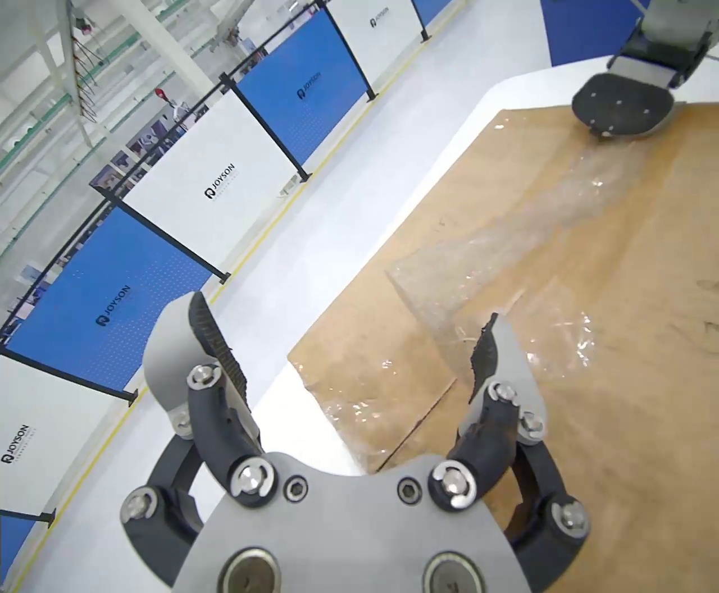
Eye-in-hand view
What is the true 3D distance from pixel (130, 219) to pixel (329, 390)? Answer in m.
Answer:
Around 2.79m
How far away from the viewer does pixel (329, 390) sit? Answer in m.
Answer:
Around 0.18m
How far off is pixel (130, 219) from whoever took this picture? Answer in m.
Answer:
Around 2.16m
Check which of pixel (362, 188) and pixel (556, 164) is farther from the camera.
Answer:
Pixel (362, 188)
Which is farther out, pixel (266, 101) or pixel (309, 377)?
Answer:
Pixel (266, 101)
Say the depth of pixel (262, 219). Answer in m.
Answer:
Around 2.98m
